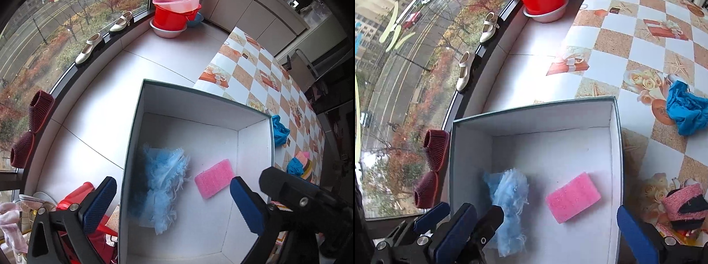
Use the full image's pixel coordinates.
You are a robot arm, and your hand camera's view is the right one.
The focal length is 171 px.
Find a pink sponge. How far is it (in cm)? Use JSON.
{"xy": [573, 197], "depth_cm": 22.0}
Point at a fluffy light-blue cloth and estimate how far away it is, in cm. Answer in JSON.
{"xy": [511, 193], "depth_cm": 22.1}
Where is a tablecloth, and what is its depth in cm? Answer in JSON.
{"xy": [641, 36], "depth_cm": 22.6}
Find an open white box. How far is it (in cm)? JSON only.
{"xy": [533, 121], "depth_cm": 21.7}
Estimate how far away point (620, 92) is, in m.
0.236
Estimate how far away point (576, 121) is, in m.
0.217
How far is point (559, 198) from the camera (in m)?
0.226
